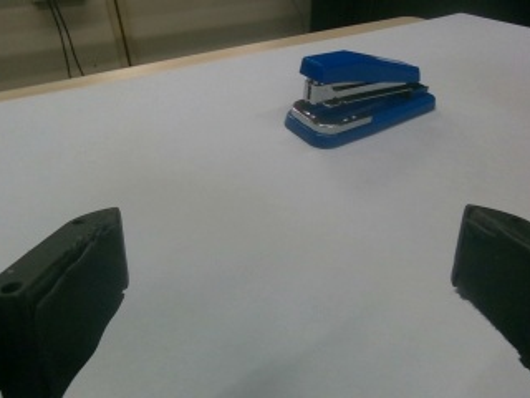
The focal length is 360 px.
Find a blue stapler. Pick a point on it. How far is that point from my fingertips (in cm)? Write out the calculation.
Where the fingertips would meet: at (286, 219), depth: about 11.2 cm
Blue stapler: at (366, 93), depth: about 28.5 cm
Ahead = object depth - fingertip depth = 28.5 - 11.2 = 17.3 cm
Right of the fingertips: about 8.1 cm
Down from the fingertips: about -9.0 cm
Distance = sqrt(ahead^2 + right^2 + down^2) = sqrt(17.3^2 + 8.1^2 + (-9.0)^2) = 21.1 cm
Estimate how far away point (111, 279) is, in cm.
8.3
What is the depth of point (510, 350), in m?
0.15
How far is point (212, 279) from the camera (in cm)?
17.7
